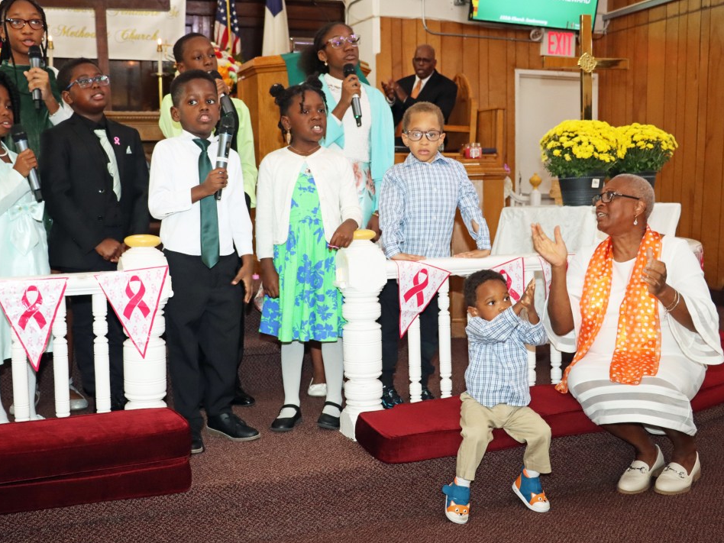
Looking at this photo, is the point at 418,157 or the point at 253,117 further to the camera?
the point at 253,117

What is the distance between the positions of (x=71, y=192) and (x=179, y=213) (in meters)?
0.47

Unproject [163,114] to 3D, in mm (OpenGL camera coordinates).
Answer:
(-901, 711, -3696)

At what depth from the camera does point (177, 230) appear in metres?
2.89

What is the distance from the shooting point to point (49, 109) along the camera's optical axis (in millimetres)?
3323

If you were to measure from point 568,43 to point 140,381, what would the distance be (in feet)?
22.4

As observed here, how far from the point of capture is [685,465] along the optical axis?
3007 millimetres

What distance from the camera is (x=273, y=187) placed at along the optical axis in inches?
123

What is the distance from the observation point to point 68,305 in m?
3.46

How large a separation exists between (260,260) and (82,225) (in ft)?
2.21

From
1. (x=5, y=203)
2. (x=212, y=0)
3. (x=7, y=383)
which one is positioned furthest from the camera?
(x=212, y=0)

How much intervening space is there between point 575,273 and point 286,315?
1.11 m

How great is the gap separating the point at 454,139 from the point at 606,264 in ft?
14.0

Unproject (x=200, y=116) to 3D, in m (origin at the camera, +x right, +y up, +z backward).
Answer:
(-0.57, 0.55, -2.89)

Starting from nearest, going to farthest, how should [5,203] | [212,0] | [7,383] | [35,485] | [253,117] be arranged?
1. [35,485]
2. [5,203]
3. [7,383]
4. [253,117]
5. [212,0]

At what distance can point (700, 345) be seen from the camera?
3032 mm

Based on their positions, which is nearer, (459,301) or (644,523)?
(644,523)

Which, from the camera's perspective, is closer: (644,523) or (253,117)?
(644,523)

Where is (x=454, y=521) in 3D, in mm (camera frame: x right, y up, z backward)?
(306, -832, -2735)

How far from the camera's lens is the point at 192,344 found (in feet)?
9.62

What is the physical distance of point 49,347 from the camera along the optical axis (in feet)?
10.2

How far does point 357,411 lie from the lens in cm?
299

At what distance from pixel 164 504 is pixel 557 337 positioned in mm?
1581
